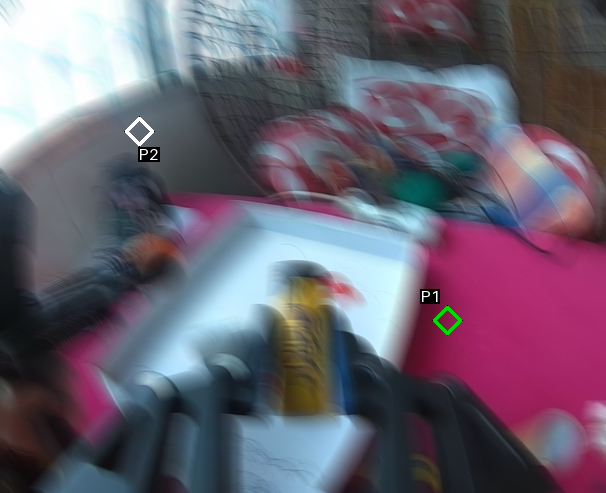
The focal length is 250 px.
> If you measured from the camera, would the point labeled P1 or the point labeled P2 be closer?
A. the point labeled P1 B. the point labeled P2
A
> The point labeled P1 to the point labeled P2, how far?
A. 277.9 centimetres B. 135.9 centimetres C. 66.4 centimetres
C
